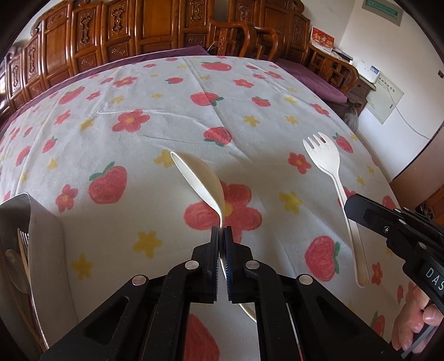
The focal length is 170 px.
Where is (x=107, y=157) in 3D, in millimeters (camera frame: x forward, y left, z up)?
(170, 137, 39)

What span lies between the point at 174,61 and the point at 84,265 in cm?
48.5

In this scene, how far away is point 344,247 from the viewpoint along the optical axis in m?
0.153

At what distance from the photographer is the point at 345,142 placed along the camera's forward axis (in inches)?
10.48

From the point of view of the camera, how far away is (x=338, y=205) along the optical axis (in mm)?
182

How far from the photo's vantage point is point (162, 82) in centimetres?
27.5

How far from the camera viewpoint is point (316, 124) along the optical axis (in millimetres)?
273

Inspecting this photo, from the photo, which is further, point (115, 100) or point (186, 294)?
point (115, 100)

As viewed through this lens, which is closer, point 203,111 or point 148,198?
point 148,198

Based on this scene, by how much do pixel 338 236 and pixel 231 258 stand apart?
6.03 inches

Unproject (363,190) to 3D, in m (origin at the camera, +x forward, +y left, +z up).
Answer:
(0.207, -0.231, -0.002)

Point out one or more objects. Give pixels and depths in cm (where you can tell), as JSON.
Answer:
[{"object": "tablecloth", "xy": [172, 117], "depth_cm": 21.9}, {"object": "grey utensil holder", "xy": [41, 236]}, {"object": "spoon", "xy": [200, 179], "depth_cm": 13.6}]

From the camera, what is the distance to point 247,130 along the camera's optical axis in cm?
22.3

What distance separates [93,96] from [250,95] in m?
0.324

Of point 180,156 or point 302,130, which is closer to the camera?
point 180,156

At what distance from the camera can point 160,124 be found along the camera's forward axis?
20.7cm

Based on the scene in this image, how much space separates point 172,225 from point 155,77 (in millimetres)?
324

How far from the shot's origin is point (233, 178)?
0.584 ft
